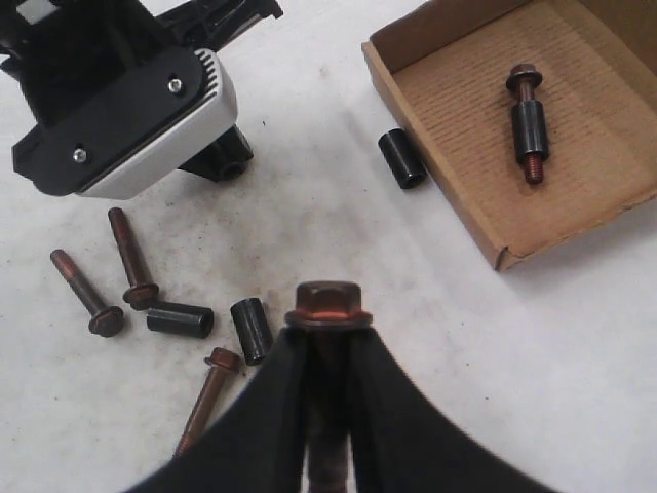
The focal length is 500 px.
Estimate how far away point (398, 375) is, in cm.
9.2
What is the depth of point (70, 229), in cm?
34.2
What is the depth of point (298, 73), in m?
0.355
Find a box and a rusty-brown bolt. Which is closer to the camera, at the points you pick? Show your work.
Box: at (441, 62), depth ≈ 33.5 cm
Rusty-brown bolt: at (224, 362), depth ≈ 27.6 cm
Depths: 27.6 < 33.5
Answer: rusty-brown bolt
